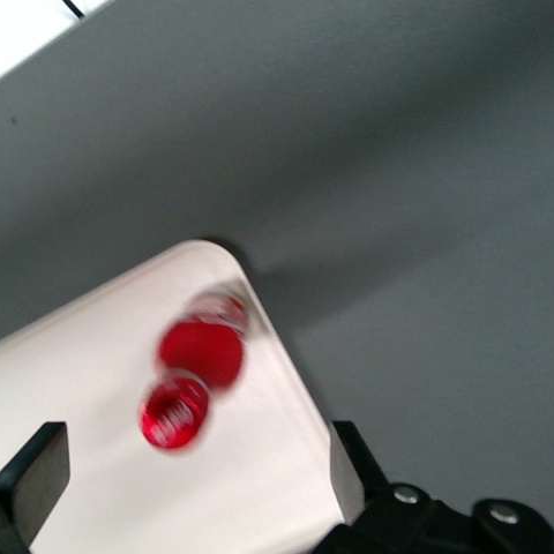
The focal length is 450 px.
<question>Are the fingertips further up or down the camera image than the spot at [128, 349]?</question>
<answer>down</answer>
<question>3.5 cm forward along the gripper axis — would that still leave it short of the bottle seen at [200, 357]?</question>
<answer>yes</answer>
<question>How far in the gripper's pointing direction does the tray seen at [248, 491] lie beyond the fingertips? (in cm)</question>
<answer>19.0 cm</answer>
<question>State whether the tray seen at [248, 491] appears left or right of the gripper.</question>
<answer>right</answer>
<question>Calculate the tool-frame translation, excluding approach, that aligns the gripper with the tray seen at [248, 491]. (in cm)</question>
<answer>3.0 cm to the right, 14.7 cm down</answer>
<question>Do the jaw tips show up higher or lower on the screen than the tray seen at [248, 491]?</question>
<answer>higher</answer>
